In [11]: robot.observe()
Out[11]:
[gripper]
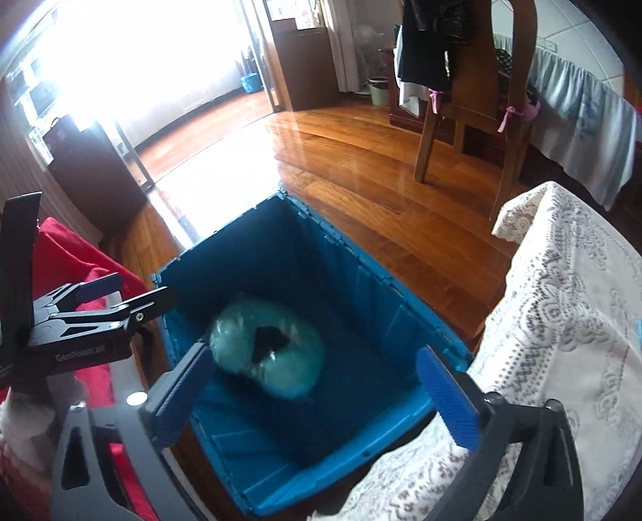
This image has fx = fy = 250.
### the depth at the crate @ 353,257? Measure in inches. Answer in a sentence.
Looking through the camera, the crate @ 353,257 is about 17.0 inches away.

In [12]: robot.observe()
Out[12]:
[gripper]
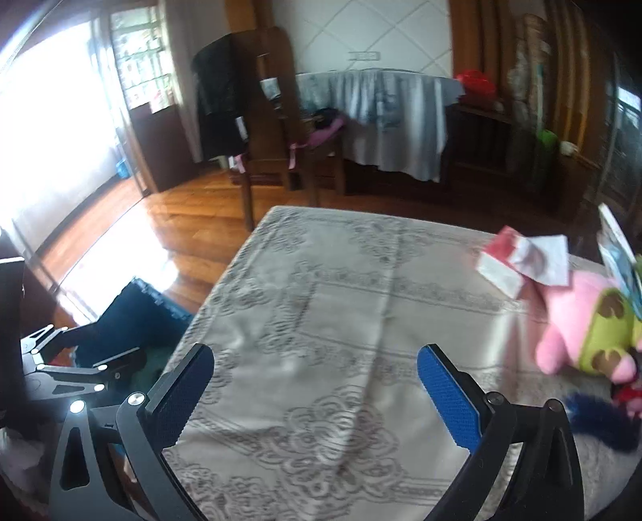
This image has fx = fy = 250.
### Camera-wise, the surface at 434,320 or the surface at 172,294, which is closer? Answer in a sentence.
The nearer to the camera, of the surface at 434,320 and the surface at 172,294, is the surface at 434,320.

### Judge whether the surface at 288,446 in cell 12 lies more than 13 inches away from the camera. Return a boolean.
False

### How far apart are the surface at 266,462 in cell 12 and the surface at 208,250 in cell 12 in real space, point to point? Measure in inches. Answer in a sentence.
The surface at 208,250 in cell 12 lies at a distance from the surface at 266,462 in cell 12 of about 46.2 inches.

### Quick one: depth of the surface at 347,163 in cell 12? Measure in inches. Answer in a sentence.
Measured from the camera, the surface at 347,163 in cell 12 is 50.6 inches away.

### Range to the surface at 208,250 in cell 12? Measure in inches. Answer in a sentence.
The depth of the surface at 208,250 in cell 12 is 47.7 inches.

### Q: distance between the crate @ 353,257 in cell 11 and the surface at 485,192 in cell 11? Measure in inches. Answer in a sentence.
The actual distance between the crate @ 353,257 in cell 11 and the surface at 485,192 in cell 11 is close to 34.5 inches.

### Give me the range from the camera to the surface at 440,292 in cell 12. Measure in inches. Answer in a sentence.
Looking through the camera, the surface at 440,292 in cell 12 is about 13.1 inches away.

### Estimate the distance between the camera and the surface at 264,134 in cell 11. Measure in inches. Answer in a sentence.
The surface at 264,134 in cell 11 is at a depth of 64.6 inches.

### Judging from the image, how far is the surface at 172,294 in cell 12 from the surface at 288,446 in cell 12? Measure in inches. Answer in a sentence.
A straight line from the surface at 172,294 in cell 12 to the surface at 288,446 in cell 12 would be 41.0 inches long.

